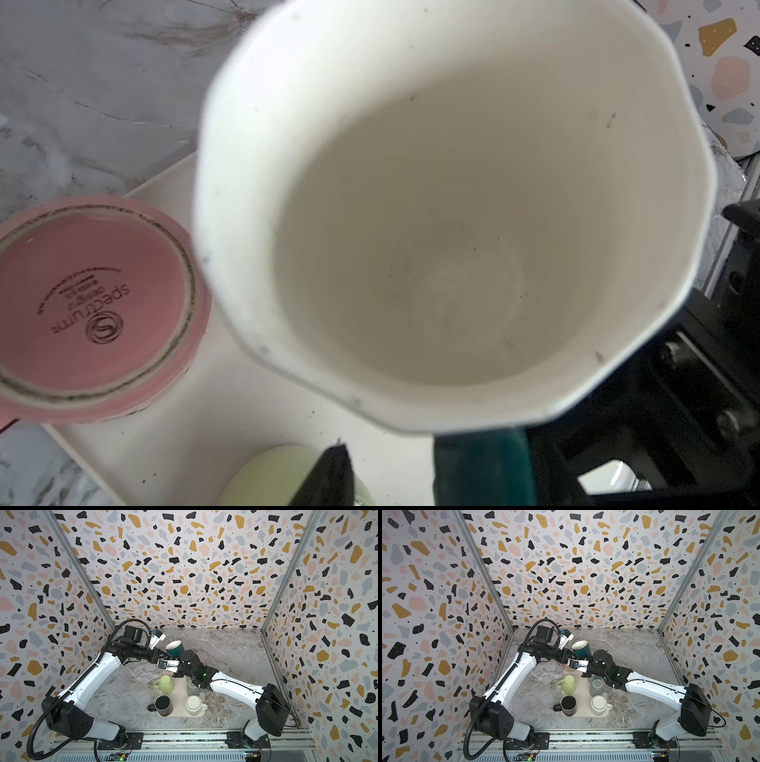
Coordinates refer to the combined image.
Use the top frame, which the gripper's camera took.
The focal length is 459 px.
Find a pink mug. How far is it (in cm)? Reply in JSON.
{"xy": [79, 299], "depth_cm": 18.4}
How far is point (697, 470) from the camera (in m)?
0.104
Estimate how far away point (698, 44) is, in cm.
68.1
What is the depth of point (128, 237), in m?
0.195
